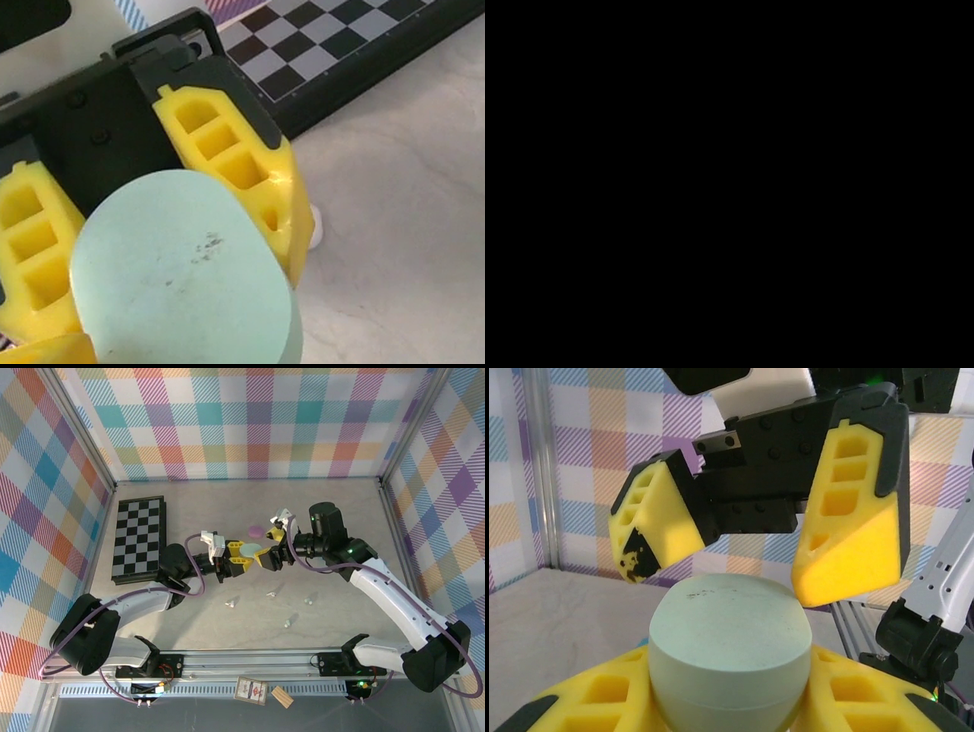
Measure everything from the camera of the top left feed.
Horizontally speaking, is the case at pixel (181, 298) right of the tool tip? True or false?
false

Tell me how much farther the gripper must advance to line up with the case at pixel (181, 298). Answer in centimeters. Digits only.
0.8

